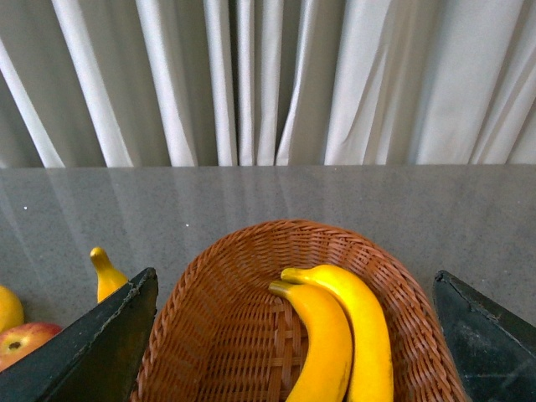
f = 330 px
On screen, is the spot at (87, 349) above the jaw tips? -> no
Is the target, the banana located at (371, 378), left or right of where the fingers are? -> right
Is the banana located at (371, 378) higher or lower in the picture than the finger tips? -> lower
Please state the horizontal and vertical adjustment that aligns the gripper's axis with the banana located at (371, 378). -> 2.8 inches right, 6.9 inches down
